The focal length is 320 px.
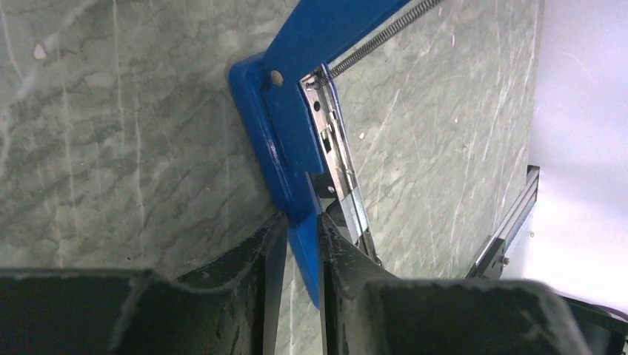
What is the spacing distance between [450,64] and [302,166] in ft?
0.612

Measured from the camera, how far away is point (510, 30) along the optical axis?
1.091 ft

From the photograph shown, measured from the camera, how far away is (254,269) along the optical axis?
0.266ft

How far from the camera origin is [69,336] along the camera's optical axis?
30mm

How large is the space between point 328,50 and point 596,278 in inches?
28.72

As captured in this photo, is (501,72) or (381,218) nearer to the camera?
(381,218)

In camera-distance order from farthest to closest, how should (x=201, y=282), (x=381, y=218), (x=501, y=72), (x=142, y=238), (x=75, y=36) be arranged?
1. (x=501, y=72)
2. (x=381, y=218)
3. (x=142, y=238)
4. (x=75, y=36)
5. (x=201, y=282)

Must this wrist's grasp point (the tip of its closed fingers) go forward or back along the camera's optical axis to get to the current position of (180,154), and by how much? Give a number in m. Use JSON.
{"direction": "back", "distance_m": 0.030}

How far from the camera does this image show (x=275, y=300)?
11.1 cm

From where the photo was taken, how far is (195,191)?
0.126 meters

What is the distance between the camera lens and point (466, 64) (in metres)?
0.274

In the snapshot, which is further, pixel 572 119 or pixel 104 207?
pixel 572 119

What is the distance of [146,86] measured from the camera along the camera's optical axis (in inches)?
4.21

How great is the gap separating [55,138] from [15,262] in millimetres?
38

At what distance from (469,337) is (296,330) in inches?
6.89

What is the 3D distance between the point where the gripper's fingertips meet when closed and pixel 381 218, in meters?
0.096

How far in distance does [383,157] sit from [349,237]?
84mm

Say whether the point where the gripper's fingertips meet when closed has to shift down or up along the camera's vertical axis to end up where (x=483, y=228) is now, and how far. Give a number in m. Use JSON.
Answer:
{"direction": "down", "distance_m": 0.044}

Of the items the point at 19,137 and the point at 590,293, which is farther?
the point at 590,293

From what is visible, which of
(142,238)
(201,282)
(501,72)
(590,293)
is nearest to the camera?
(201,282)

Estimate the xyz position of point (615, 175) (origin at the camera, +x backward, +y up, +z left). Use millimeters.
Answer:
(-478, 6, -457)

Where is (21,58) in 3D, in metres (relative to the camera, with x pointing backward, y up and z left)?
(-0.085, 0.032, 0.078)

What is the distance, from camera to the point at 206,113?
0.404ft

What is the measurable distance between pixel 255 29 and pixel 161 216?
0.083m

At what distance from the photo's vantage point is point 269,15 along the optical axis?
13.4 centimetres

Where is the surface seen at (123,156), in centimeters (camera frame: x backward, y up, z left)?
(-10.6, 0.8, 6.3)

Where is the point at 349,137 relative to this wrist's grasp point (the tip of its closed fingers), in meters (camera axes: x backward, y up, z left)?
(-0.035, 0.042, -0.027)
